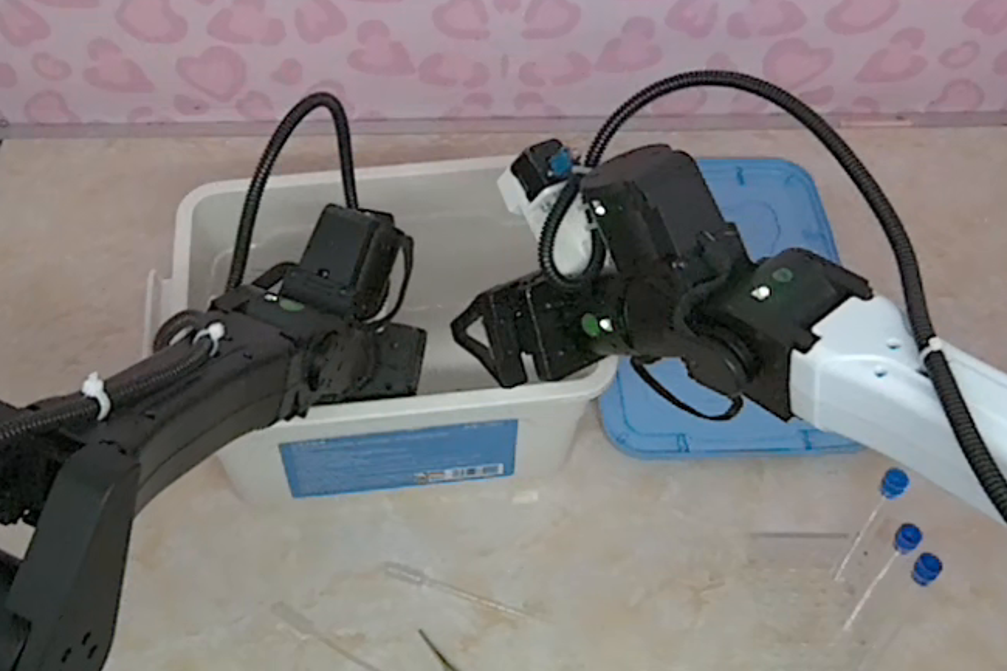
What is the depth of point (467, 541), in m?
0.938
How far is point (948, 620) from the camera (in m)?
0.897
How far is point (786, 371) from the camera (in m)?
0.587
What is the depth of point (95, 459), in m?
0.506
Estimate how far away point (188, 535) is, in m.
0.938
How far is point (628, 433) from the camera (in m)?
0.992
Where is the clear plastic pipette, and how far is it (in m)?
(397, 569), 0.923 m
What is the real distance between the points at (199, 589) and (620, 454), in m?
0.362
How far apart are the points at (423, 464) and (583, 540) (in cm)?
14.6
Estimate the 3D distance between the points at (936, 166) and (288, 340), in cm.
82.4
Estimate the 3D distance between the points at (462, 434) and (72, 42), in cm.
60.5
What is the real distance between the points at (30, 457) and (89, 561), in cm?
6.6
